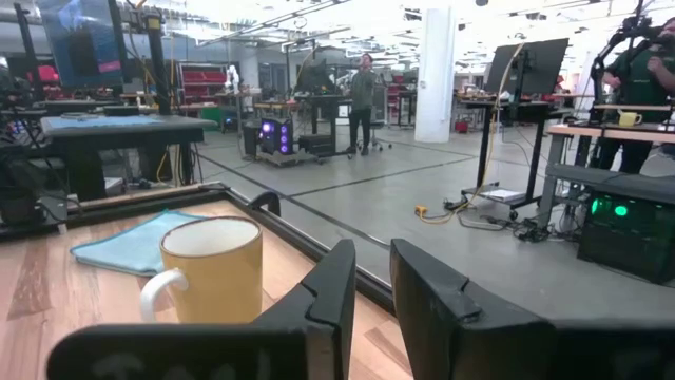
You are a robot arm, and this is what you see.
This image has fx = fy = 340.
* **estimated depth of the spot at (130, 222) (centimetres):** 67.1
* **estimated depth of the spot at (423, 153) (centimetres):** 529.7
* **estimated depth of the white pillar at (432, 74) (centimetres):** 506.6
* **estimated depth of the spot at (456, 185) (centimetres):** 389.0
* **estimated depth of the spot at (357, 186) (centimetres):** 382.4
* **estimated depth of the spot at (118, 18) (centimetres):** 82.3
